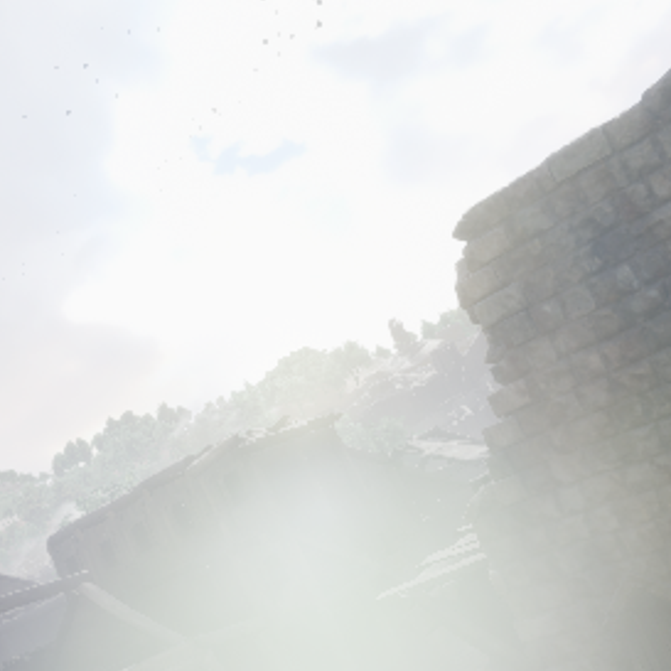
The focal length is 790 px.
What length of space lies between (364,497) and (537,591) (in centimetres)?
1644

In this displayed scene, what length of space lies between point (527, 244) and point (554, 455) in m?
2.98

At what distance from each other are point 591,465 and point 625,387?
1.20m

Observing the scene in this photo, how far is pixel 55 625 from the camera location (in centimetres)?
3585

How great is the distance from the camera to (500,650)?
12361 millimetres

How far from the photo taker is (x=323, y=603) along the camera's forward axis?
23589mm

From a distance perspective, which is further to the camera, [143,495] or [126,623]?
[143,495]

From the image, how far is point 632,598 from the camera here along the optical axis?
10922mm

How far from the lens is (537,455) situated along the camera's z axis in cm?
1133

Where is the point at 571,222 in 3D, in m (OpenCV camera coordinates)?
(3.09, -1.41, 10.83)

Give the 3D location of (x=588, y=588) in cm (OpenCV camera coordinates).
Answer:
(366, 370, 1112)

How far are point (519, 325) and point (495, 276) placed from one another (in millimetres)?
777

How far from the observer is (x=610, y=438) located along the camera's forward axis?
35.4ft

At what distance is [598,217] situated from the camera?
1066cm

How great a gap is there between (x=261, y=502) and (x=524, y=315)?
1502cm

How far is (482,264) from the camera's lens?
11435mm

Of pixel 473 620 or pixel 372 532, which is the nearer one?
pixel 473 620

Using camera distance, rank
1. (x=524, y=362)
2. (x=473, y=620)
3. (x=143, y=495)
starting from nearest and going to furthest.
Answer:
(x=524, y=362)
(x=473, y=620)
(x=143, y=495)

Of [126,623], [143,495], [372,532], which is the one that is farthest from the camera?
[372,532]

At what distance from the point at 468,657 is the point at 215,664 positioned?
13.1 m

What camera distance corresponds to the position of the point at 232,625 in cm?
2068

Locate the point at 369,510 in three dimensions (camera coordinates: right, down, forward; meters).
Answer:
(1.22, 6.35, 27.64)

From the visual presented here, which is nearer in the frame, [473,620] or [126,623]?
[473,620]
